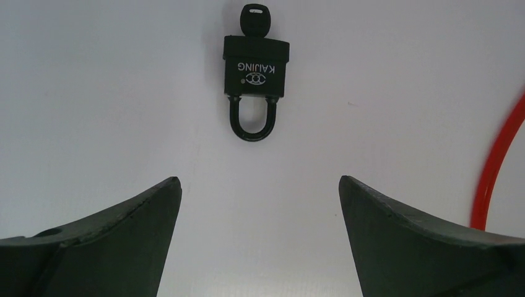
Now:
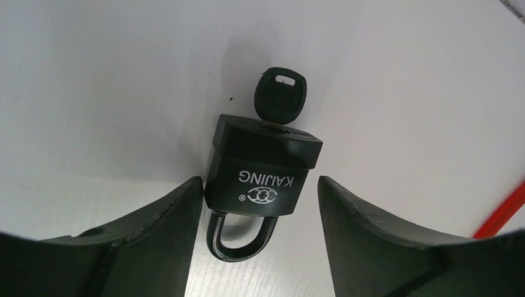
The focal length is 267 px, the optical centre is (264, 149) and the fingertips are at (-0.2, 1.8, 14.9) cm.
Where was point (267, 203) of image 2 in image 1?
[261, 85]
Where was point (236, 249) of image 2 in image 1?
[253, 133]
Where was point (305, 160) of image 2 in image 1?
[280, 55]
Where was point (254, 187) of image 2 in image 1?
[248, 73]
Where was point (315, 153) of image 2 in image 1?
[286, 51]
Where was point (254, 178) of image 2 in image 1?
[247, 67]
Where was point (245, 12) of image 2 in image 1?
out of view
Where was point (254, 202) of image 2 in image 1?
[251, 84]
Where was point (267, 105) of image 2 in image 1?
[249, 27]
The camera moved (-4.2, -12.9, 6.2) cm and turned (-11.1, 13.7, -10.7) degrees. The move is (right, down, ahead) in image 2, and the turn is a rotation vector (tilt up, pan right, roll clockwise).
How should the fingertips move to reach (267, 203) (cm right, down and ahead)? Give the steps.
Match in image 1: (261, 85)
Lens distortion: small
Without the rotation = (261, 85) rotated by (11.1, -13.7, 10.7) degrees = (212, 19)
Shift in y = 19 - 203 = -184 px
Pixels from centre = 19 - 149 = -130 px
Depth = (focal length * move down - pixels from centre * move ahead) / shift = (267 * (-12.9) - (-130) * 6.2) / (-184) = (-3444.3 - (-806)) / (-184) = -2638.3 / (-184) = 14.3 cm
Right of the camera = (x - centre x) * depth / focal length = (267 - 264) * 14.3 / 267 = 0.2 cm
Down from the camera = (y - centre y) * depth / focal length = (203 - 149) * 14.3 / 267 = 2.9 cm
From the fingertips = (right, down, depth) - fingertips = (0.2, 2.9, 14.3) - (-0.2, 1.8, 14.9) = (0.4, 1.1, -0.6) cm
Between the fingers? yes
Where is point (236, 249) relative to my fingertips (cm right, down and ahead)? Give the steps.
Match in image 1: (253, 133)
Lens distortion: small
Without the rotation = (253, 133) rotated by (11.1, -13.7, 10.7) degrees = (194, 70)
Shift in y = 70 - 249 = -179 px
Pixels from centre = 70 - 149 = -79 px
Depth = (focal length * move down - pixels from centre * move ahead) / shift = (267 * (-12.9) - (-79) * 6.2) / (-179) = (-3444.3 - (-489.8)) / (-179) = -2954.5 / (-179) = 16.5 cm
Right of the camera = (x - centre x) * depth / focal length = (236 - 264) * 16.5 / 267 = -1.7 cm
Down from the camera = (y - centre y) * depth / focal length = (249 - 149) * 16.5 / 267 = 6.2 cm
From the fingertips = (right, down, depth) - fingertips = (-1.7, 6.2, 16.5) - (-0.2, 1.8, 14.9) = (-1.5, 4.4, 1.6) cm
Between the fingers? no
